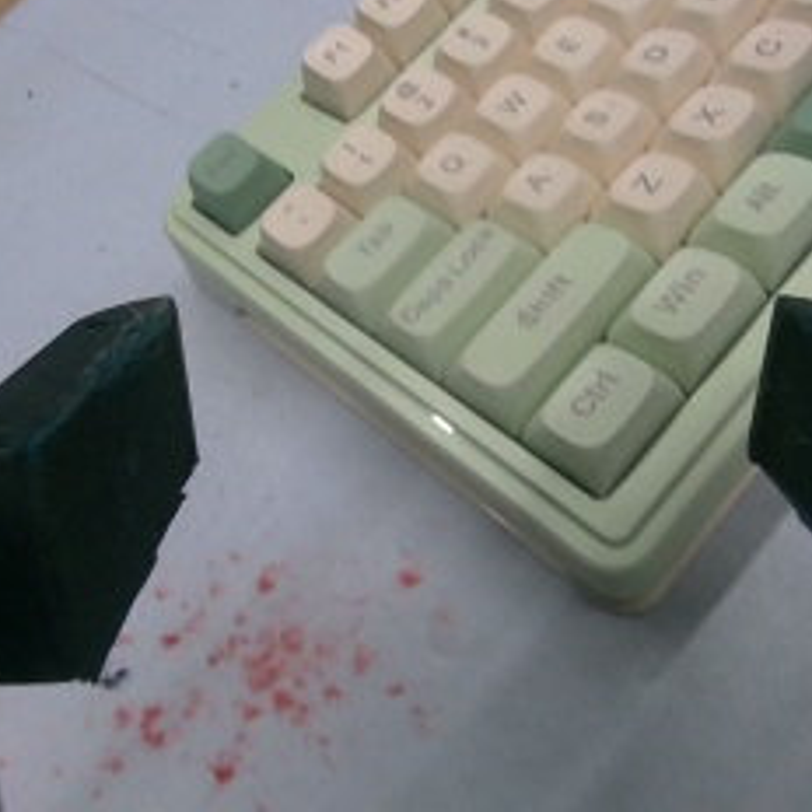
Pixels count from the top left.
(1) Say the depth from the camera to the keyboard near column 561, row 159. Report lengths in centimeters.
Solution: Maybe 15 cm.
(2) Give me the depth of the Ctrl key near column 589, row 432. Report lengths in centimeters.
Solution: 12 cm or so.
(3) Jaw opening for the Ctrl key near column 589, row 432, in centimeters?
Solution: roughly 2 cm
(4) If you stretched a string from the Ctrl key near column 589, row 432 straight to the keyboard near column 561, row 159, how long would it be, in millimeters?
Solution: Just about 59 mm.
